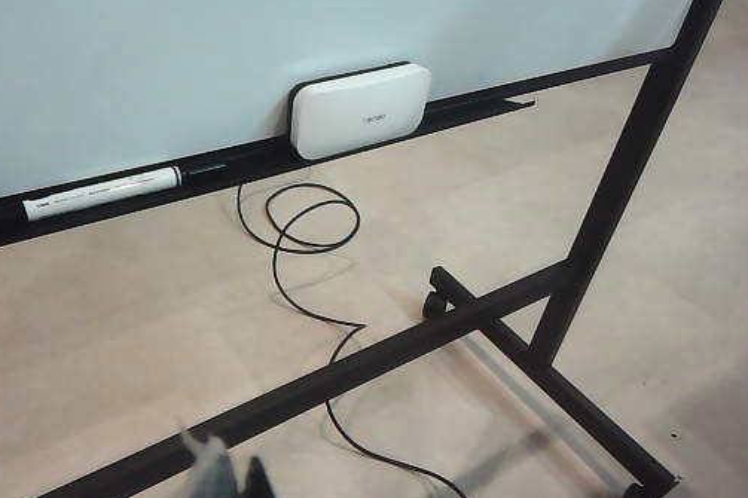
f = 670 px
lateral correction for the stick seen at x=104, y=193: left
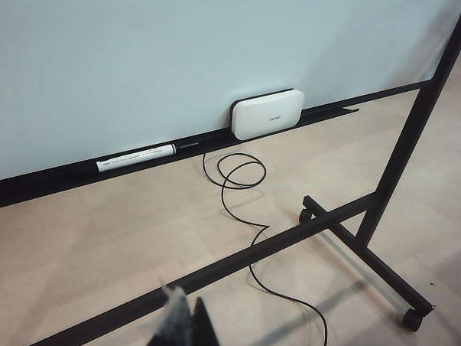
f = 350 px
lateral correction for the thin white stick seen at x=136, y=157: left
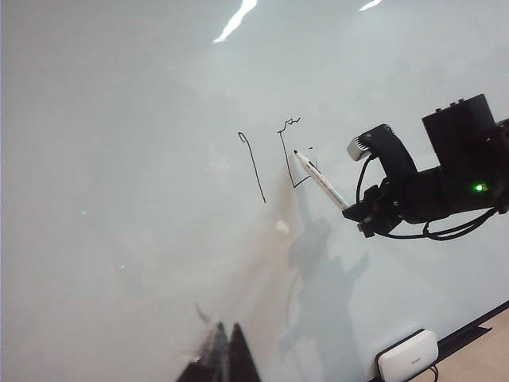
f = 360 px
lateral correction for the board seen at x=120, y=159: left
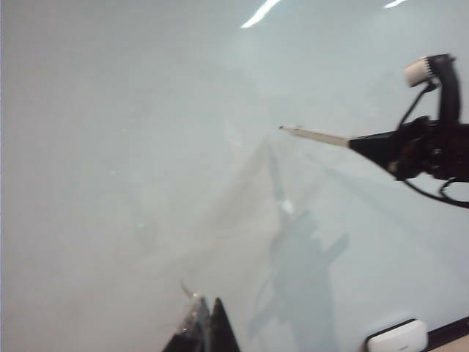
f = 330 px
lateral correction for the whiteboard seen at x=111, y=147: left
